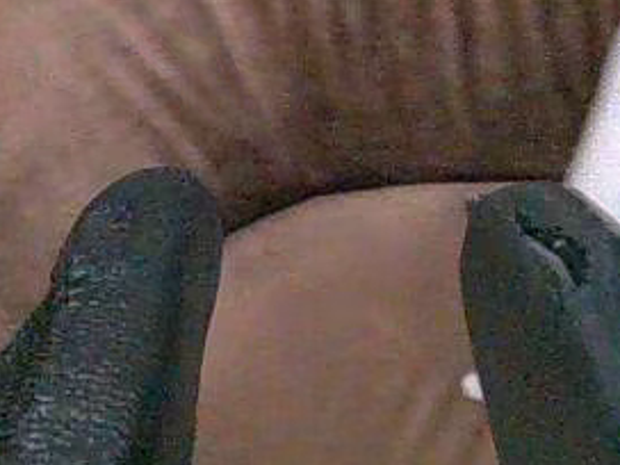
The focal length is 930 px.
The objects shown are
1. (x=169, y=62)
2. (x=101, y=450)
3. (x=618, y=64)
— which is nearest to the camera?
(x=101, y=450)

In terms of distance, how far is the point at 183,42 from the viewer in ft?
2.206

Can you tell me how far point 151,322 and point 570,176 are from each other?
49.9 cm

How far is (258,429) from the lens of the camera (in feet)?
1.945

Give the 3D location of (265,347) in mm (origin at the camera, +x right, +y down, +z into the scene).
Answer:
(-32, 79, 650)

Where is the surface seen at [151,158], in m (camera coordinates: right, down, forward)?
(-0.119, -0.056, 0.685)

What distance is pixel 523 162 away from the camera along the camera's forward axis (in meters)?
0.730

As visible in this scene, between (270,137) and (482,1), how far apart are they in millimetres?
194

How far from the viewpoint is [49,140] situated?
0.626 m

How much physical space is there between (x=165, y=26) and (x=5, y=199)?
0.170 metres

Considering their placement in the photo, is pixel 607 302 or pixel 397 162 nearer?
pixel 607 302

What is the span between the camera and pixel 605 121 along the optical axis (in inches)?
20.64

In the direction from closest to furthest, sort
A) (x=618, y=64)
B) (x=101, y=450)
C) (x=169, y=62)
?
(x=101, y=450)
(x=618, y=64)
(x=169, y=62)

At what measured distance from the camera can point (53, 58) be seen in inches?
24.56

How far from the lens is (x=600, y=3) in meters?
0.640

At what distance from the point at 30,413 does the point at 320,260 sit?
2.146ft

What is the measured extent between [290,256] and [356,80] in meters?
0.146

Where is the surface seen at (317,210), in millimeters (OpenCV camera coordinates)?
(6, -19, 769)

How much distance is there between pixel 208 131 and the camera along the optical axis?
70.7cm

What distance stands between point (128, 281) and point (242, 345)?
1.942 ft

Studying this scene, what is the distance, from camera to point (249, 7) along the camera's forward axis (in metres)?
0.679
